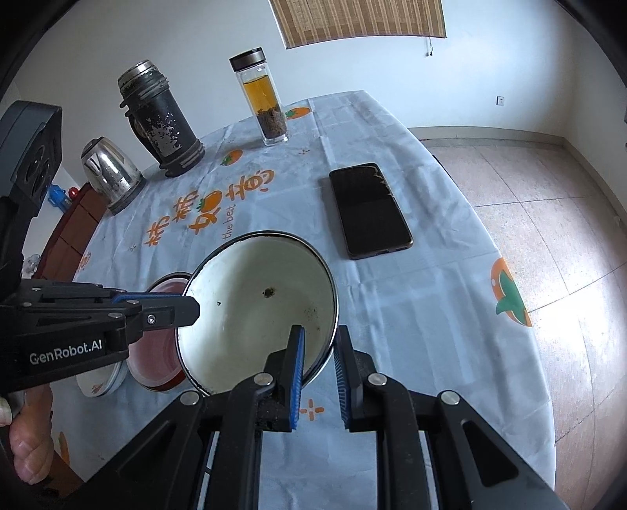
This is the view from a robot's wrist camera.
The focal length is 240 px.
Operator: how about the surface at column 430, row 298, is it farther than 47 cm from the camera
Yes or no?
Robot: No
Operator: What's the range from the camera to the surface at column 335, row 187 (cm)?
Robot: Roughly 32.3 cm
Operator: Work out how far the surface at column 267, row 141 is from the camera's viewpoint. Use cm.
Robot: Roughly 46.0 cm
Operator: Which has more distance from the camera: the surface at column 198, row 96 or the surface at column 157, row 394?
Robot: The surface at column 198, row 96
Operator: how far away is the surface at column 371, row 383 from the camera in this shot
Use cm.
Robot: Roughly 7.5 cm
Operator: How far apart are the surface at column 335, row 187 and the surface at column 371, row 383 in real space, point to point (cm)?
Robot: Roughly 29.2 cm
